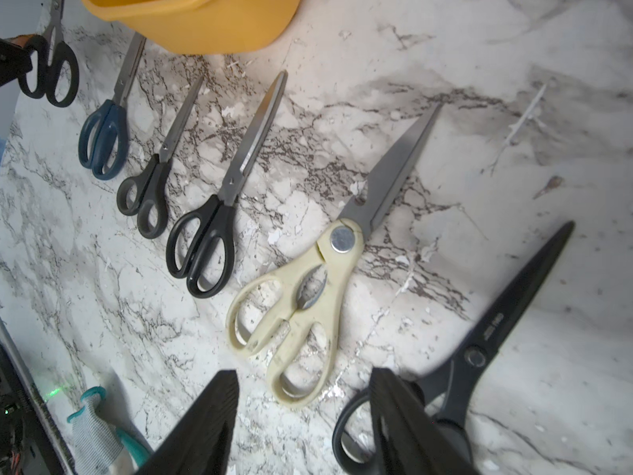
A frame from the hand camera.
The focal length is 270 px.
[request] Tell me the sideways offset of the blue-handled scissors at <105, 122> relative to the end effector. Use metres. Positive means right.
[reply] -0.18
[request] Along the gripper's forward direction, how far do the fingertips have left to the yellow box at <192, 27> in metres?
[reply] 0.13
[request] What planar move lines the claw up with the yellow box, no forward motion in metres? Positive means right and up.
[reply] -0.06, 0.12
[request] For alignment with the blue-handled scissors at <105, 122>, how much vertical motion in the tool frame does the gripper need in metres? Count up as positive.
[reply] 0.06
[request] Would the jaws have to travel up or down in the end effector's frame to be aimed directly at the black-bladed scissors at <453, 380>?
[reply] down
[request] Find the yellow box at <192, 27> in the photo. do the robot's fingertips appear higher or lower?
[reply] lower
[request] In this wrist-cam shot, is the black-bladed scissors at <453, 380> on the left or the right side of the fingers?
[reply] right
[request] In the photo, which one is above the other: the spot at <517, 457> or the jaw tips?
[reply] the jaw tips
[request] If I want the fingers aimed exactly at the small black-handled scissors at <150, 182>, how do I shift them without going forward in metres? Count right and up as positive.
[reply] -0.13, 0.02
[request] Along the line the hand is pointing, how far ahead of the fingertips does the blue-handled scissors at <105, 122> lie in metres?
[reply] 0.21
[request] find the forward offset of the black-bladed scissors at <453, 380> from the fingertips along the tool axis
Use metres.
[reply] 0.03
